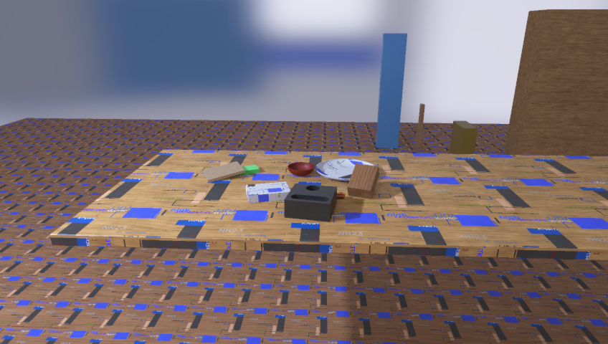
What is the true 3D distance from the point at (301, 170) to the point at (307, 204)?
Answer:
around 0.29 m
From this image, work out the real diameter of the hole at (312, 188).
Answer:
around 0.04 m
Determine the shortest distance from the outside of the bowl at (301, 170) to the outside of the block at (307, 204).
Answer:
around 0.16 m
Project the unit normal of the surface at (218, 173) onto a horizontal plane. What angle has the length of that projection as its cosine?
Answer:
around 83°
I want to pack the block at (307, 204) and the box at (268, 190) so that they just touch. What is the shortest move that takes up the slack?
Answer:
around 0.01 m
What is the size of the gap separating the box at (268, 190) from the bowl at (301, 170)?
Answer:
around 0.09 m
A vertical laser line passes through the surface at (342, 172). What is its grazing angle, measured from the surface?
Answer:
around 90°
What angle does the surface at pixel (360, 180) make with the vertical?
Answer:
around 61°
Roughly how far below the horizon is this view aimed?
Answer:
around 20°
